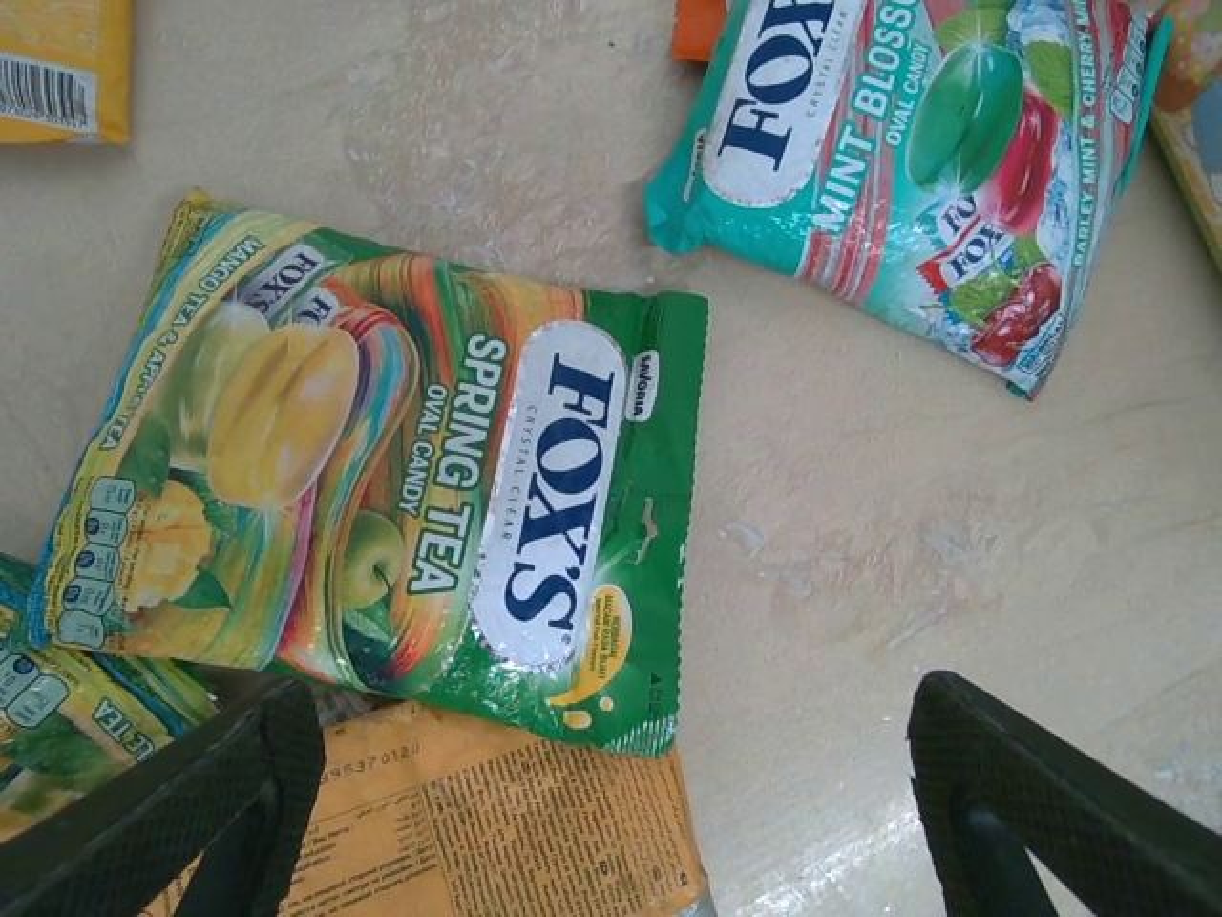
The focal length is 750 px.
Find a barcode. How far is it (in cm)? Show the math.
Location: (44, 94)
Endpoints: (41, 123), (52, 65)
Size in pixels = √((52 − 41)² + (123 − 65)²) = 59 px
True size ≈ 1.7 cm
Depth = focal length × true size / size in pixels = 750 × 1.7 / 59 = 21.6 cm
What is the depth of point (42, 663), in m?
0.185
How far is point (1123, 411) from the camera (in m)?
0.265
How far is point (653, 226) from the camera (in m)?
0.236
